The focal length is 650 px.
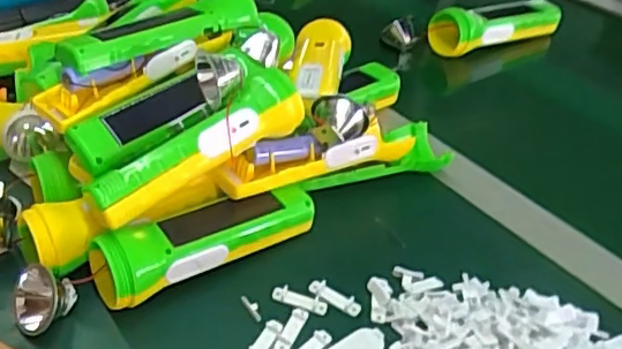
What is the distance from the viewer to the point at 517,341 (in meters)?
0.435

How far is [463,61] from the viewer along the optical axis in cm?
80.5

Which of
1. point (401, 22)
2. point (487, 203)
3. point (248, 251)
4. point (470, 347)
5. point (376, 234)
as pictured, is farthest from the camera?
point (401, 22)

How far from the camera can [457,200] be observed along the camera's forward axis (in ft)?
1.849

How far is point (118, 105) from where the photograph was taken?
45.5 centimetres

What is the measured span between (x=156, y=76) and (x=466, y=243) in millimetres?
266

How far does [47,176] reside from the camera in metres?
0.471

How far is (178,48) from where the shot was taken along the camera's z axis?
0.490m

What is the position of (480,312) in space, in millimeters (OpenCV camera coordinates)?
(105, 88, 451)

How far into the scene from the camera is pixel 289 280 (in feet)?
1.548

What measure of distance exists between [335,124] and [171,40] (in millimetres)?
139

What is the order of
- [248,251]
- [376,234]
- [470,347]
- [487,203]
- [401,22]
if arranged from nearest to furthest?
[470,347] < [248,251] < [376,234] < [487,203] < [401,22]

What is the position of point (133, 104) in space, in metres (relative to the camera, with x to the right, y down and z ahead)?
(-0.130, -0.051, 0.460)

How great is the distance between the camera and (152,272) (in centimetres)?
41.8

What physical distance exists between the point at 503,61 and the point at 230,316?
0.541 meters

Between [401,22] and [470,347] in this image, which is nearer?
[470,347]

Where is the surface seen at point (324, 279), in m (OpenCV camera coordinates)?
(0.007, 0.073, 0.472)

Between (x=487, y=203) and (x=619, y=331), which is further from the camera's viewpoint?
(x=487, y=203)

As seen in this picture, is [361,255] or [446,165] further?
[446,165]

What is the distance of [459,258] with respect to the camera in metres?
0.505

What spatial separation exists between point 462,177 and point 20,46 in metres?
0.415

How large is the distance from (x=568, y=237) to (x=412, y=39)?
303 mm

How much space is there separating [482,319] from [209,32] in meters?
0.282
